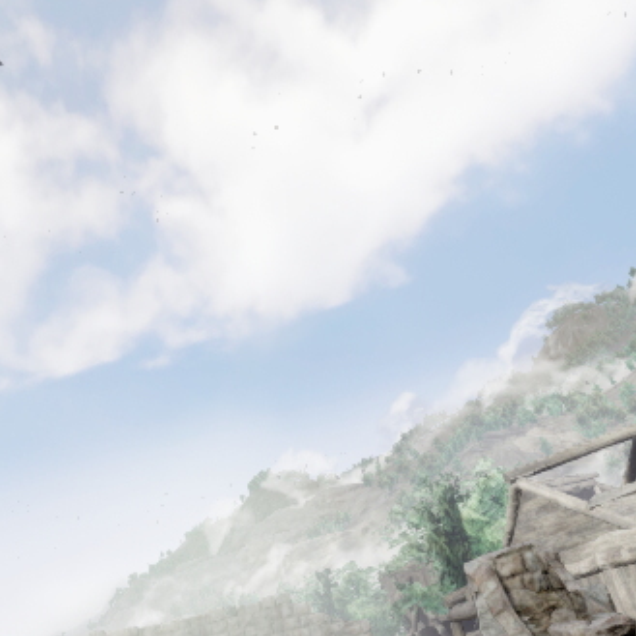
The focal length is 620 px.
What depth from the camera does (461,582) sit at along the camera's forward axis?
98.4ft

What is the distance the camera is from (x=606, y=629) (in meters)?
7.39

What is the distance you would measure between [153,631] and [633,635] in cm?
1799

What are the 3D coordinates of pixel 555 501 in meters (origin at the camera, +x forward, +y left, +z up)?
(19.21, -7.02, -5.74)

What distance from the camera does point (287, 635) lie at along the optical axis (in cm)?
2122

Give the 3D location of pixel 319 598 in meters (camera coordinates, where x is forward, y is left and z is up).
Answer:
(47.52, 0.10, -22.62)

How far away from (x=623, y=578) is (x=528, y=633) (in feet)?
34.1

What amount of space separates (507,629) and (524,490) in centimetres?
1259

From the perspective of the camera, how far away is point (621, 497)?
18139 millimetres

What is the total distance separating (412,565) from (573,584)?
42.2m

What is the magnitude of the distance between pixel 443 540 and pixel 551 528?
38.3ft

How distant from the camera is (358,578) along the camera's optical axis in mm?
50480

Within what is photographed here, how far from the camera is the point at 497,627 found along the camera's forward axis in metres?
8.69

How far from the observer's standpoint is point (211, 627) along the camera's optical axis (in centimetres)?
2092

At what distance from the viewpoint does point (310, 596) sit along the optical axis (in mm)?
51120

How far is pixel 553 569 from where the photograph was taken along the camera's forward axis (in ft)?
30.4

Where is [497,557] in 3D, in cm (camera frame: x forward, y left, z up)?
(953, -268, -375)
